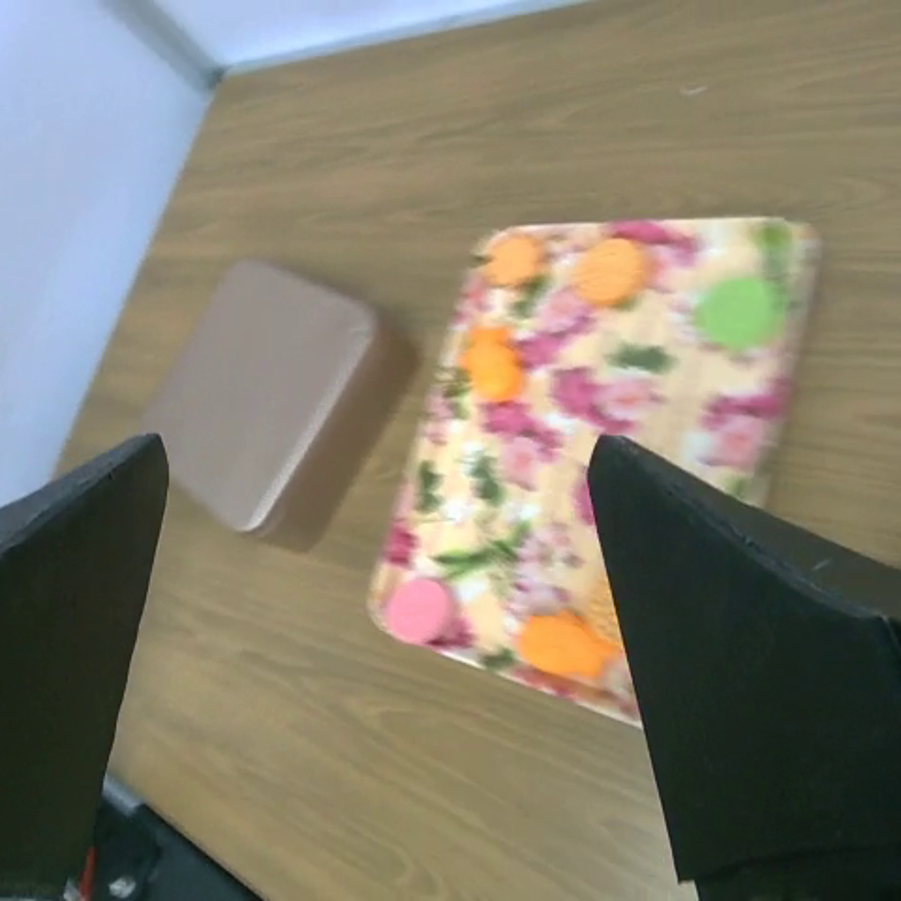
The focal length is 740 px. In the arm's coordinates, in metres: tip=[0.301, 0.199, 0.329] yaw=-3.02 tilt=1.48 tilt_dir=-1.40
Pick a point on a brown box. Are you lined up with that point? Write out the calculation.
Brown box: pixel (271, 408)
Spot straight below the gripper: (707, 770)
Error right in the picture: about -0.246 m
Error up in the picture: about 0.283 m
Picture right, in the arm's axes = (cos(yaw), sin(yaw)) = (cos(-3.02), sin(-3.02)) = (-0.993, -0.121)
Picture up, in the arm's axes = (-sin(yaw), cos(yaw)) = (0.121, -0.993)
Move = error right * picture right + error up * picture up = -0.246 * (-0.993, -0.121) + 0.283 * (0.121, -0.993) = (0.279, -0.251) m
New position = tip + move = (0.301, 0.199) + (0.279, -0.251) = (0.580, -0.052) m
Length of the move = sqrt(0.279^2 + (-0.251)^2) = 0.375 m
Lined up (within 0.02 m)? 0.375 >= 0.02, so no
